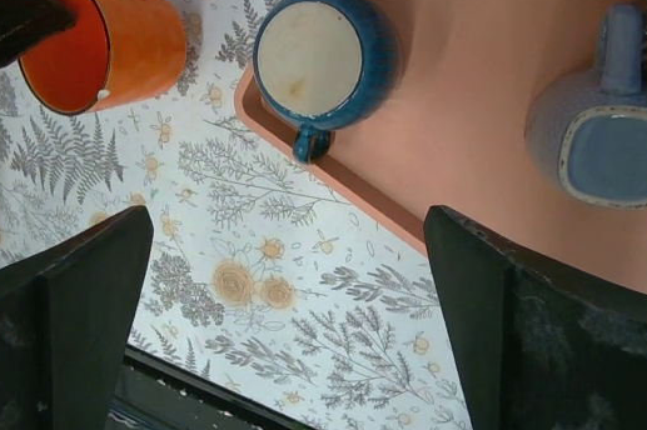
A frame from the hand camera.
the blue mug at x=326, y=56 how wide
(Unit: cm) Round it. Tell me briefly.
Somewhere near 8 centimetres.

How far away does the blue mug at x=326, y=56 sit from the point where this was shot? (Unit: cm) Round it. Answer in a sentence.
It's 26 centimetres away.

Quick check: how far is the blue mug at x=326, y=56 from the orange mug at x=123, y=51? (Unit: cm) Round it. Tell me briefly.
Roughly 13 centimetres.

